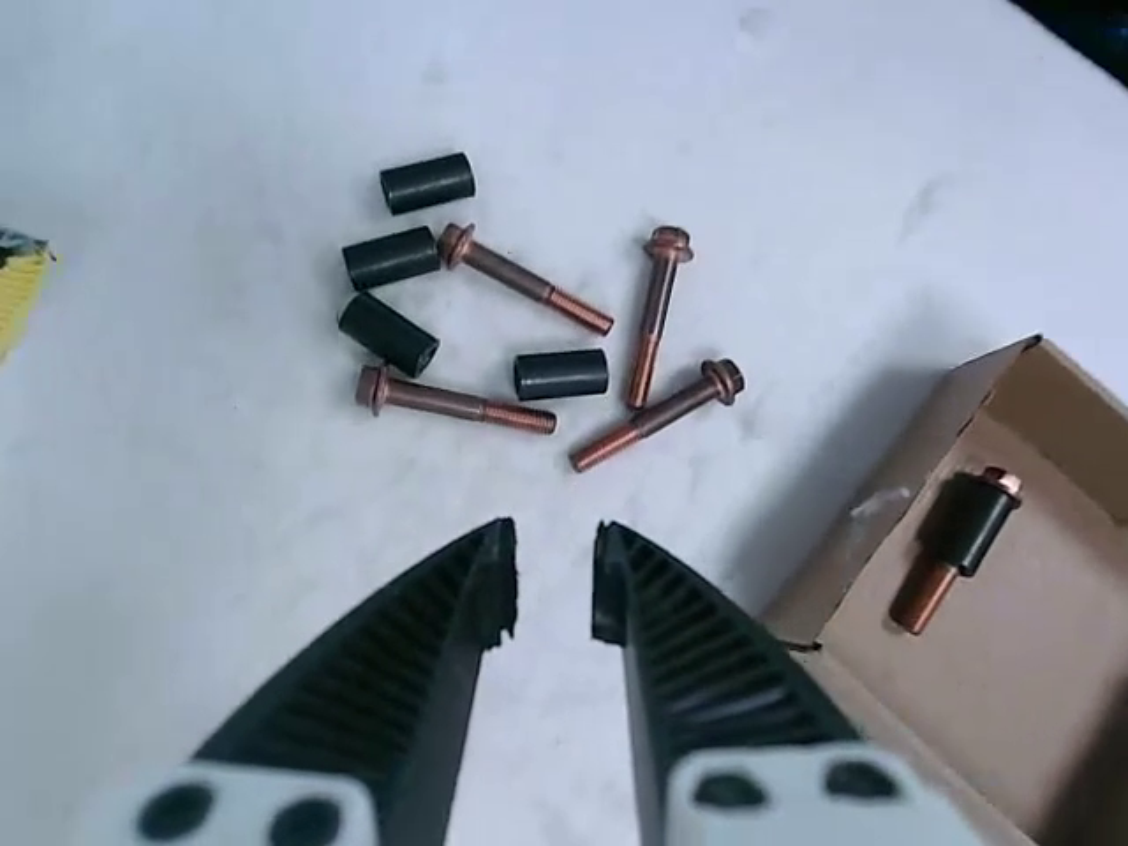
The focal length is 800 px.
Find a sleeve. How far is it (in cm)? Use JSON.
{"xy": [561, 374], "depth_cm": 30.0}
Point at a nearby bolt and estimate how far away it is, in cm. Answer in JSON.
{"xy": [656, 408], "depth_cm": 30.9}
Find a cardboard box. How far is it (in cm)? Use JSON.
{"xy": [1076, 688], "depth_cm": 31.6}
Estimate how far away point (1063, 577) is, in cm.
32.5
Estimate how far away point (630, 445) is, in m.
0.308
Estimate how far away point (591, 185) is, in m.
0.335
